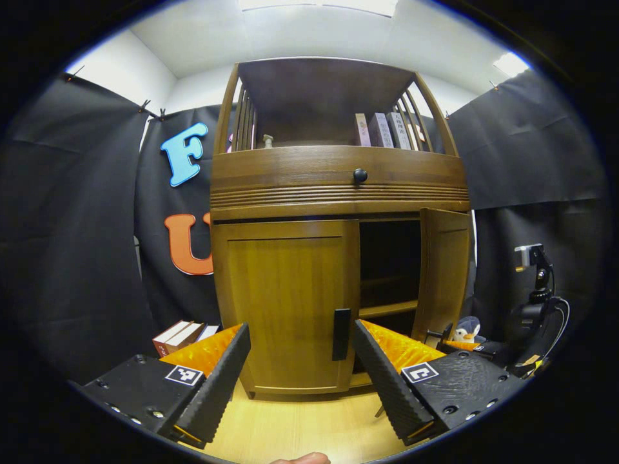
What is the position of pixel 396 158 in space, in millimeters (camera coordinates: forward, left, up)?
(368, -177, 169)

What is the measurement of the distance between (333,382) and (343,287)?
31.0 centimetres

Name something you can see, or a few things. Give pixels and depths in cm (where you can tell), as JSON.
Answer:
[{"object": "light wooden floor", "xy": [307, 425]}, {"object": "dark vertical handle", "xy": [341, 334], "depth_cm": 35.9}, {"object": "wooden shoe cabinet", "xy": [338, 186], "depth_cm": 36.1}]

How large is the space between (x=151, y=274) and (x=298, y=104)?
3.405 feet

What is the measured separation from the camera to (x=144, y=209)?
680 millimetres

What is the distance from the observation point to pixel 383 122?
60.0cm

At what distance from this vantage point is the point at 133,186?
0.60m

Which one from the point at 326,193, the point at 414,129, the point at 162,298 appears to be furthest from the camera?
the point at 162,298

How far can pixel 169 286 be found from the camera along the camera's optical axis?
73.6 centimetres

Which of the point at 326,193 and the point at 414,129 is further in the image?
the point at 414,129

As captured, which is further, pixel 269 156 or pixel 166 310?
pixel 166 310

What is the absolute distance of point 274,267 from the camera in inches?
14.13

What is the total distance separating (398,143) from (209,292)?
0.99 metres

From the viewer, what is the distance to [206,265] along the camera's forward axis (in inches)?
30.37

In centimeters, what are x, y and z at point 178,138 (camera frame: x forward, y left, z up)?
(75.2, 63.1, 51.5)

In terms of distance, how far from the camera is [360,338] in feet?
0.42

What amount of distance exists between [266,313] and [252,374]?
0.727 ft

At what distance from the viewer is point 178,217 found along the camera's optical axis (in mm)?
751
